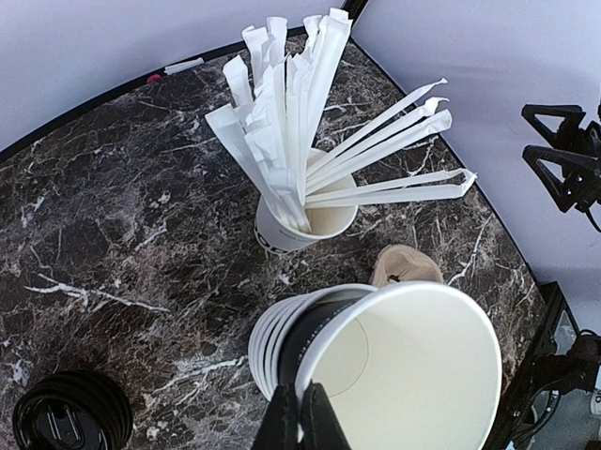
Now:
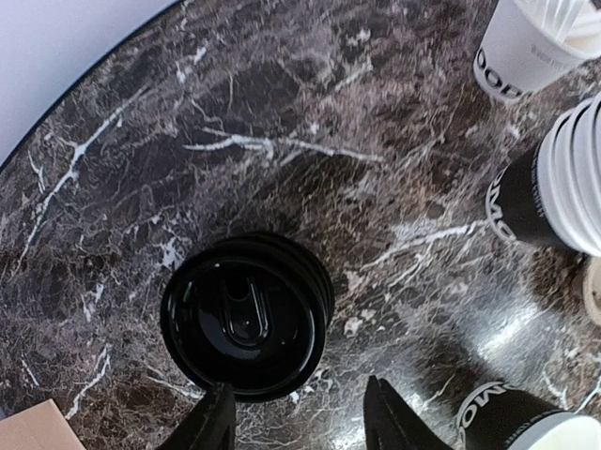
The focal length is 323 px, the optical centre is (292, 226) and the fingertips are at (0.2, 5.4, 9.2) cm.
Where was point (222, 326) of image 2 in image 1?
[54, 435]
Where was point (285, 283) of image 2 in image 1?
[86, 414]
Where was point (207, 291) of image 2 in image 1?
[40, 411]
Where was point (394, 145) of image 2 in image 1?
[177, 298]
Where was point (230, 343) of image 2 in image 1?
[60, 446]
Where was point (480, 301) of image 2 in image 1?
[252, 414]
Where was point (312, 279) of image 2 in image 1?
[104, 412]
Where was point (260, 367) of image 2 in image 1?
out of view
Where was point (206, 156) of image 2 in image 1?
[40, 297]
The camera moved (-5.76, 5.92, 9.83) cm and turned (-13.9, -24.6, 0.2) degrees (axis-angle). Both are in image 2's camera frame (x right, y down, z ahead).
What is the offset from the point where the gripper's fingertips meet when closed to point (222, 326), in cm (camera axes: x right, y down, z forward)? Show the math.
Match in image 1: (54, 435)
Lens distortion: too large to triangulate
Estimated depth ≈ 17.6 cm
Right of the camera ≈ -4.0 cm
Down from the camera ≈ 5.8 cm
Offset = (right, down, depth) − fingertips = (-4.0, 5.8, 17.6) − (0.2, 5.4, 9.2) = (-4.2, 0.4, 8.4) cm
Between the fingers? no
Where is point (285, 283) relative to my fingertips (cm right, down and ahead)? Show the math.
Match in image 1: (86, 414)
Lens distortion: too large to triangulate
Estimated depth ≈ 15.9 cm
Right of the camera = (x − centre x) × depth / focal length = (285 − 292) × 15.9 / 323 = -0.3 cm
Down from the camera = (y − centre y) × depth / focal length = (283 − 226) × 15.9 / 323 = 2.8 cm
Offset = (right, down, depth) − fingertips = (-0.3, 2.8, 15.9) − (0.2, 5.4, 9.2) = (-0.5, -2.6, 6.7) cm
Between the fingers? no
